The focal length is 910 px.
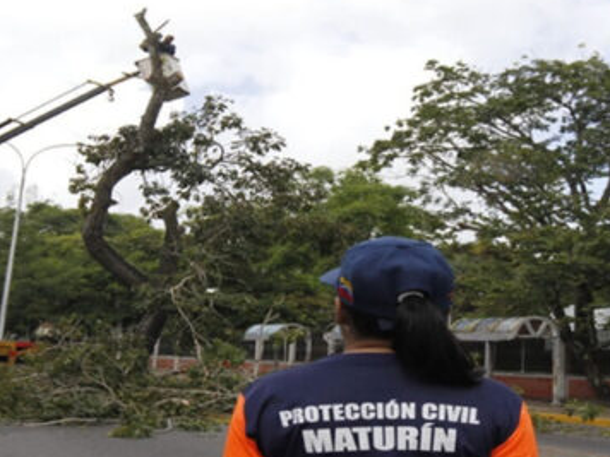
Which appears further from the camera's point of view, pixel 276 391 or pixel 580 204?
pixel 580 204

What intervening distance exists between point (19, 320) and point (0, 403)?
86.8ft

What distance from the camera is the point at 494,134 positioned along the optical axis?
26.8m

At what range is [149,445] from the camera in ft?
34.6

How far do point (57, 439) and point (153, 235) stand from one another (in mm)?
11864

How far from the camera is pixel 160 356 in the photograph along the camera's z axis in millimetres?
37701

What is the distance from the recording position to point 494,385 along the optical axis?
6.46ft

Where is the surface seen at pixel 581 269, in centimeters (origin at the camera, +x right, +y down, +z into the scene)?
(668, 100, 2231)

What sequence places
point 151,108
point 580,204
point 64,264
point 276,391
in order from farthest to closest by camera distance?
1. point 64,264
2. point 580,204
3. point 151,108
4. point 276,391

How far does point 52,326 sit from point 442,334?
1425 centimetres

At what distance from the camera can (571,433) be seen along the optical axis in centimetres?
1495

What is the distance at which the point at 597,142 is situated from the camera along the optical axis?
83.1 ft

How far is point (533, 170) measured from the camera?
966 inches

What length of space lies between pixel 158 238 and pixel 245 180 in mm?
3895

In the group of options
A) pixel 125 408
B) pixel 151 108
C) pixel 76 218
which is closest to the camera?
pixel 125 408

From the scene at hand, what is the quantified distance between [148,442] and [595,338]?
1790 centimetres

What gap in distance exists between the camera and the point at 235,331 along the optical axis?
54.5 feet

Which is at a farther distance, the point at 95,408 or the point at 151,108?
the point at 151,108

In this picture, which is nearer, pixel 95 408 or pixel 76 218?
pixel 95 408

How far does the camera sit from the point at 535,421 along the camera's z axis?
14.1 metres

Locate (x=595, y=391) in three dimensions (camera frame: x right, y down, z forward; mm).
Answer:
(8144, 4582, 25840)

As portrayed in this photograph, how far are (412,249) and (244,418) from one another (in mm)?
507

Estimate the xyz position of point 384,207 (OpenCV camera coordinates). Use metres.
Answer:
(3.07, -0.79, 35.39)
